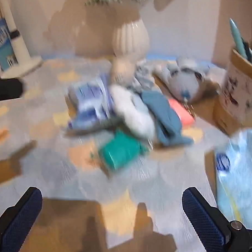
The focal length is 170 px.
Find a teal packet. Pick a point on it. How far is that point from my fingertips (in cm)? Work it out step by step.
Where the fingertips would meet: at (112, 186), depth ≈ 12.9 cm
Teal packet: at (120, 152), depth ≈ 18.9 cm
Ahead = object depth - fingertip depth = 18.9 - 12.9 = 6.0 cm
Right of the fingertips ≈ 0.9 cm
Down from the fingertips ≈ -2.2 cm
Total distance = √(ahead² + right² + down²) = √(6.0² + 0.9² + (-2.2)²) = 6.5 cm
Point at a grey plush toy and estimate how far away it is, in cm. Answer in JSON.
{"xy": [186, 80], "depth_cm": 24.6}
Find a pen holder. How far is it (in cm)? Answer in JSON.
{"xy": [249, 94], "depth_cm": 15.6}
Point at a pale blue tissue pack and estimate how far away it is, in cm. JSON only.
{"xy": [251, 182], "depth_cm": 13.2}
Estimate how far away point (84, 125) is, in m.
0.224
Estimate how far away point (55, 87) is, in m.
0.353
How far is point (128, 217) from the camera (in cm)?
16.7
